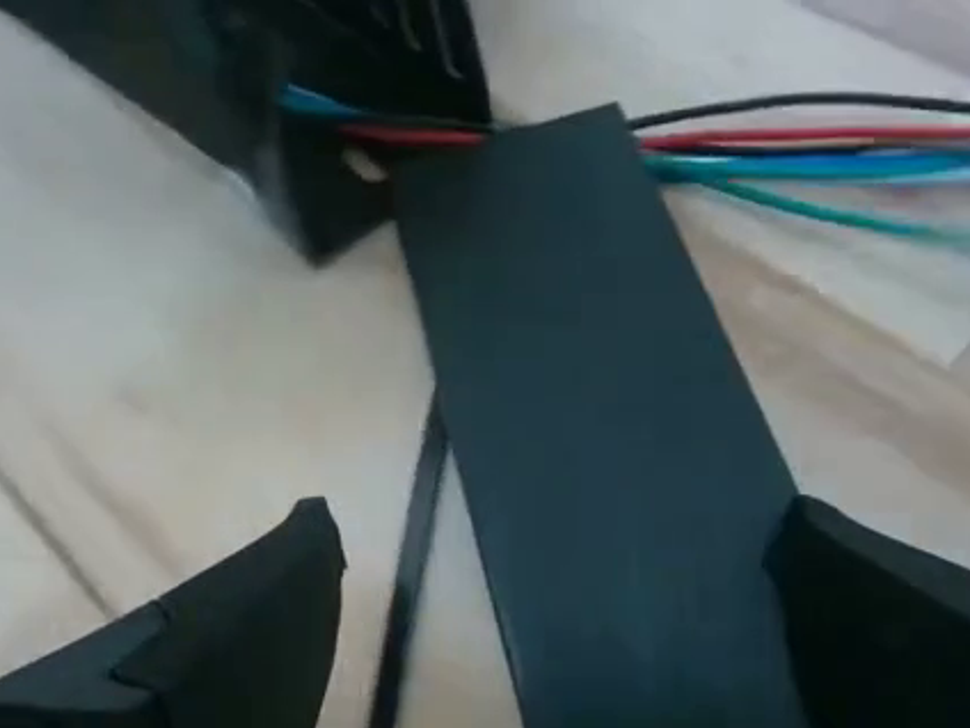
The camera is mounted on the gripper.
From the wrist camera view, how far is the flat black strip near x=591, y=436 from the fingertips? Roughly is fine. 2 cm
